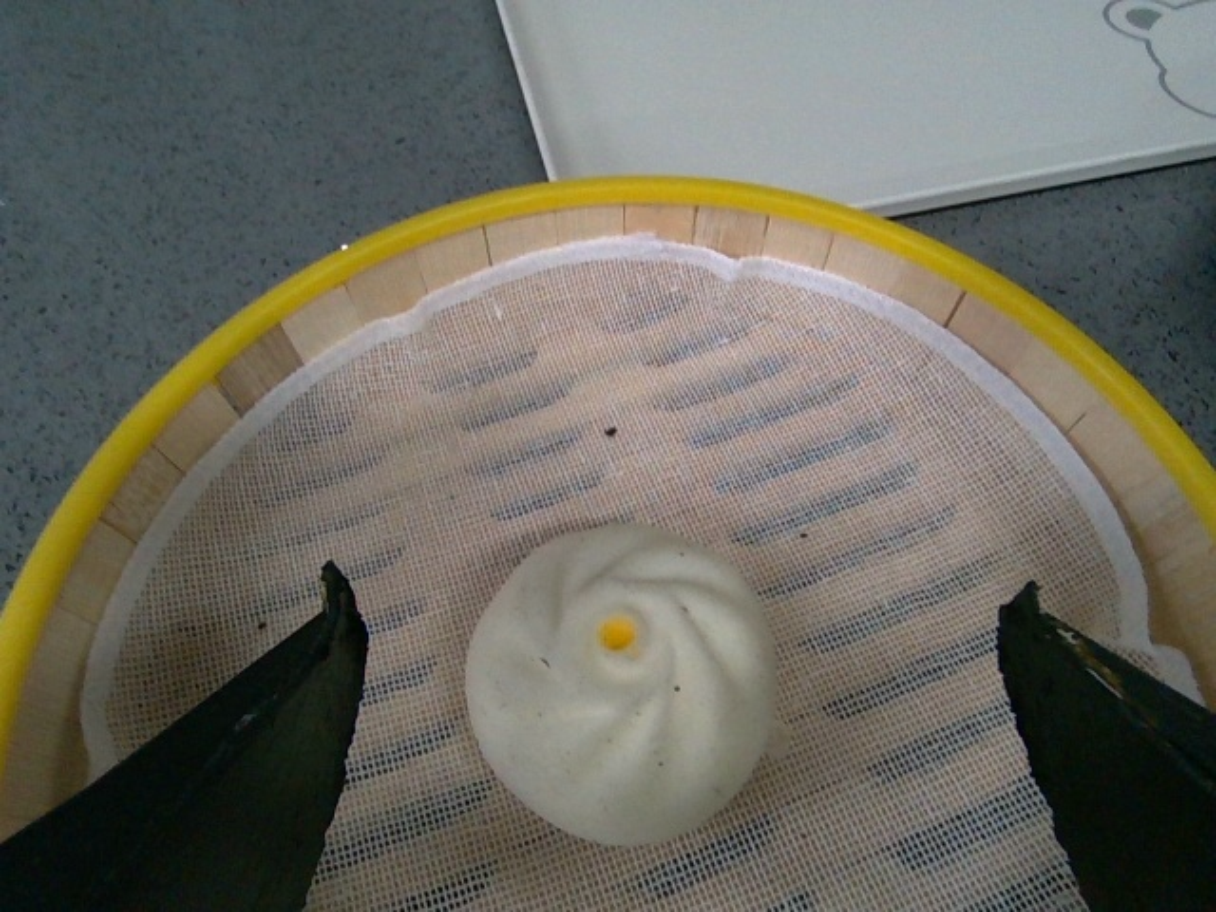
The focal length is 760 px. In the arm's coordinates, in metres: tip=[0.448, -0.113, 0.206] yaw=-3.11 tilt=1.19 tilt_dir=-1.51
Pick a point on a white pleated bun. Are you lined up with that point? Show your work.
White pleated bun: at (622, 683)
Going straight down, the gripper lands at: (669, 697)
Error right in the picture ≈ -0.008 m
Error up in the picture ≈ 0.002 m
Picture right, in the arm's axes = (cos(yaw), sin(yaw)) = (cos(-3.11), sin(-3.11)) = (-1.000, -0.032)
Picture up, in the arm's axes = (-sin(yaw), cos(yaw)) = (0.032, -1.000)
Move = error right * picture right + error up * picture up = -0.008 * (-1.000, -0.032) + 0.002 * (0.032, -1.000) = (0.008, -0.002) m
Goal = tip + move = (0.448, -0.113) + (0.008, -0.002) = (0.456, -0.115) m
Distance to move = sqrt(0.008^2 + (-0.002)^2) = 0.008 m
Lined up (within 0.02 m)? 0.008 < 0.02, so yes
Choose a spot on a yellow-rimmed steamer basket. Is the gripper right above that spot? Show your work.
Yellow-rimmed steamer basket: at (228, 333)
Going straight down, the gripper lands at: (669, 697)
Error right in the picture ≈ -0.090 m
Error up in the picture ≈ 0.073 m
Picture right, in the arm's axes = (cos(yaw), sin(yaw)) = (cos(-3.11), sin(-3.11)) = (-1.000, -0.032)
Picture up, in the arm's axes = (-sin(yaw), cos(yaw)) = (0.032, -1.000)
Move = error right * picture right + error up * picture up = -0.090 * (-1.000, -0.032) + 0.073 * (0.032, -1.000) = (0.092, -0.070) m
Goal = tip + move = (0.448, -0.113) + (0.092, -0.070) = (0.540, -0.183) m
Distance to move = sqrt(0.092^2 + (-0.070)^2) = 0.116 m
Lined up (within 0.02 m)? 0.116 >= 0.02, so no
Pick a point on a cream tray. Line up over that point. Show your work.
Cream tray: at (855, 94)
Going straight down, the gripper lands at: (669, 697)
Error right in the picture ≈ 0.086 m
Error up in the picture ≈ 0.263 m
Picture right, in the arm's axes = (cos(yaw), sin(yaw)) = (cos(-3.11), sin(-3.11)) = (-1.000, -0.032)
Picture up, in the arm's axes = (-sin(yaw), cos(yaw)) = (0.032, -1.000)
Move = error right * picture right + error up * picture up = 0.086 * (-1.000, -0.032) + 0.263 * (0.032, -1.000) = (-0.078, -0.266) m
Goal = tip + move = (0.448, -0.113) + (-0.078, -0.266) = (0.370, -0.379) m
Distance to move = sqrt((-0.078)^2 + (-0.266)^2) = 0.277 m
Lined up already (within 0.02 m)? 0.277 >= 0.02, so no
